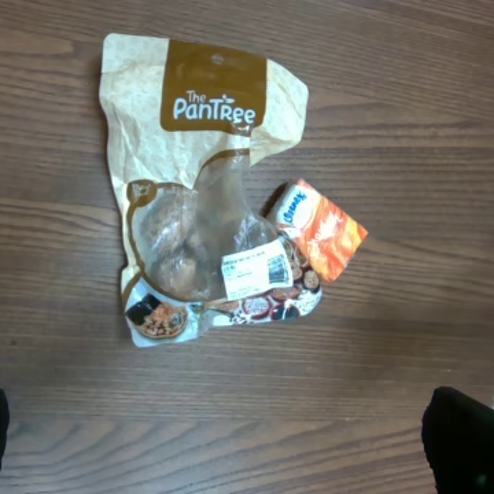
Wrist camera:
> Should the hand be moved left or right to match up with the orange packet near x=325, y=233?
Going by the photo, right.
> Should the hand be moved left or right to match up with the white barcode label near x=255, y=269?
Going by the photo, right.
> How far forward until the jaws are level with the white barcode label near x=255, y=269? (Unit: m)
0.199 m in the pointing direction.
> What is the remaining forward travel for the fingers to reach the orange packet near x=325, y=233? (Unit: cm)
24.8 cm more.
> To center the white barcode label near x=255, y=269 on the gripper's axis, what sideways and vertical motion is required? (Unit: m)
Shift 0.032 m right and 0.076 m down.
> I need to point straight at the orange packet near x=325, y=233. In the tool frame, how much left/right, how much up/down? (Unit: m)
Go 0.091 m right and 0.072 m down.
